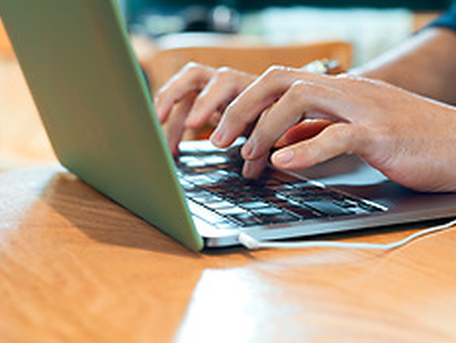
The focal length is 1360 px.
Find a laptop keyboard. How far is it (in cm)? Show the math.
Location: (257, 195)
Endpoints: (179, 179), (380, 210)
Size in the image = √((380 - 179)² + (210 - 179)²) = 203 px
Actual size ≈ 14.8 cm
Depth = focal length × actual size / size in the image = 1360 × 14.8 / 203 = 99.2 cm
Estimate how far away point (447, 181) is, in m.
0.979
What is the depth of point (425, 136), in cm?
97.0
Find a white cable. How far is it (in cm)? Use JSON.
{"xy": [345, 245], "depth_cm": 89.5}
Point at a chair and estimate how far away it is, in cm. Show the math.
Location: (245, 57)
Endpoints: (143, 65), (351, 49)
Size in the image = √((351 - 143)² + (65 - 49)²) = 209 px
Actual size ≈ 26.8 cm
Depth = focal length × actual size / size in the image = 1360 × 26.8 / 209 = 174.4 cm
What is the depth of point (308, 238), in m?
0.915
